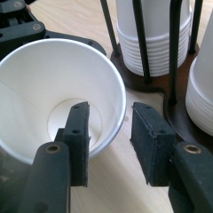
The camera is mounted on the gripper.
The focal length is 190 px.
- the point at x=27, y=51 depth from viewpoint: 11.1 cm
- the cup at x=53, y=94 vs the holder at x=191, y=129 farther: the holder
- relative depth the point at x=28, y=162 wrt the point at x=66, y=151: 2.2 cm
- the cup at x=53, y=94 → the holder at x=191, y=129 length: 12.7 cm
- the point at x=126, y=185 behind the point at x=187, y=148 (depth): 10.6 cm
